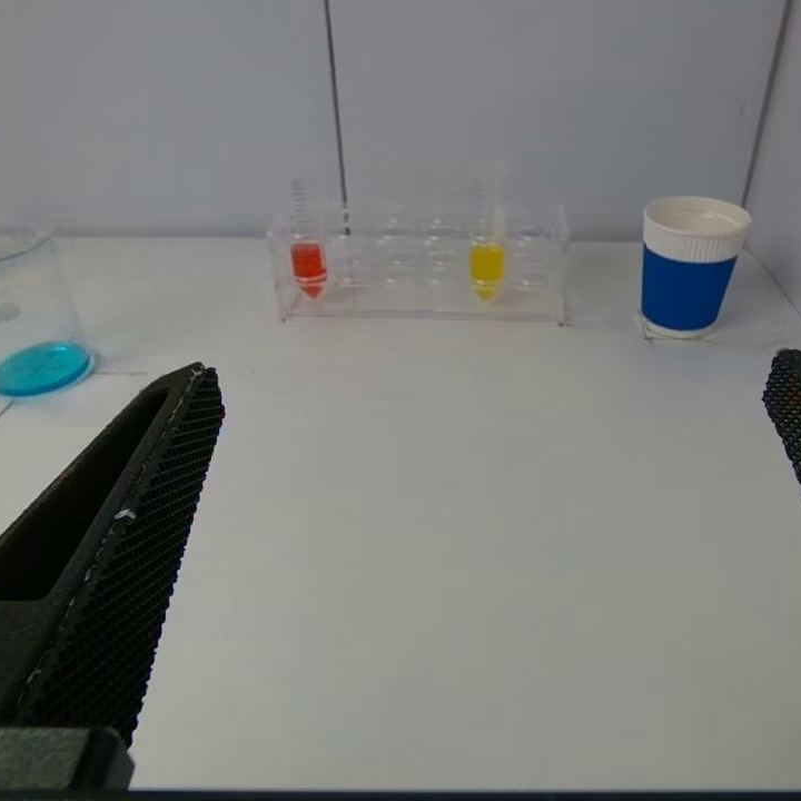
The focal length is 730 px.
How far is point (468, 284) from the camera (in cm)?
58.5
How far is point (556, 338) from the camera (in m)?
0.568
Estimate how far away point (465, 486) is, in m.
0.431
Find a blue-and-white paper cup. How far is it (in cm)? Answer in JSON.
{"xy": [696, 226], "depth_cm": 55.9}
